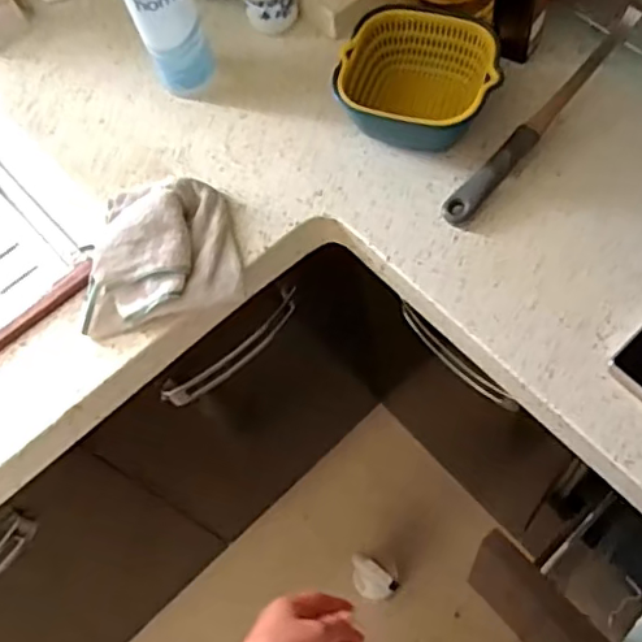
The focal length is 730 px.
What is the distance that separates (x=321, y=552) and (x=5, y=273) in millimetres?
793

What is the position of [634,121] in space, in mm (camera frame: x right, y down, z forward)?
(322, -205, 713)

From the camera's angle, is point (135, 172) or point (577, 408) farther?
point (135, 172)

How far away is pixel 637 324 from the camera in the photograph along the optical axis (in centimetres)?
62.6

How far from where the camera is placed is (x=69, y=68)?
869 millimetres

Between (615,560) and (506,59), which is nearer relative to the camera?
(506,59)

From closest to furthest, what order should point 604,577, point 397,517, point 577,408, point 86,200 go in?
point 577,408 < point 86,200 < point 604,577 < point 397,517

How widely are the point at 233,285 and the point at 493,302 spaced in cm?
24.5

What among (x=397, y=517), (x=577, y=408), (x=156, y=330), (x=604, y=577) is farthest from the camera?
(x=397, y=517)

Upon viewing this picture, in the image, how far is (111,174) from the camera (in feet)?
2.570

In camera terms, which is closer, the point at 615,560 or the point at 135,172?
the point at 135,172

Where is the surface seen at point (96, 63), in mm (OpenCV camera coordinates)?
(-259, -301, 865)

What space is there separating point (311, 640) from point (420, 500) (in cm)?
83.6

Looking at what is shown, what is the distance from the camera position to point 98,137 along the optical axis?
2.639ft

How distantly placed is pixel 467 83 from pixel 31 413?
52.2 centimetres

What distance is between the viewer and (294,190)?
74.3 cm

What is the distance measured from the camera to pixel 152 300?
2.235 ft

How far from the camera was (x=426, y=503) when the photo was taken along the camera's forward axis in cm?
134.4

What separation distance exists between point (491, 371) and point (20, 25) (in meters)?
0.689

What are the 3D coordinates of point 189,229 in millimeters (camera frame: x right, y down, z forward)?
(-126, -89, 716)

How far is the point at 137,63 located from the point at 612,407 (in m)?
0.639

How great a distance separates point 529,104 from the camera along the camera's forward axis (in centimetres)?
73.7

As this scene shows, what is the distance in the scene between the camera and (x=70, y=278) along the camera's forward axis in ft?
2.351
